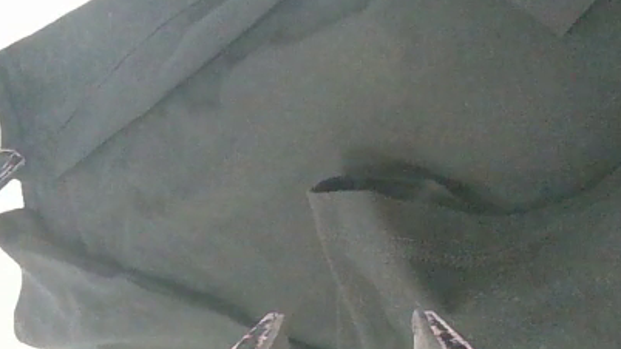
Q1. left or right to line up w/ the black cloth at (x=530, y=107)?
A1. right

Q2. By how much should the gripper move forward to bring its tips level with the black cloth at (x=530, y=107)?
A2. ~9.9cm

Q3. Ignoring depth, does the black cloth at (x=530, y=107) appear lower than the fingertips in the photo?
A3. no

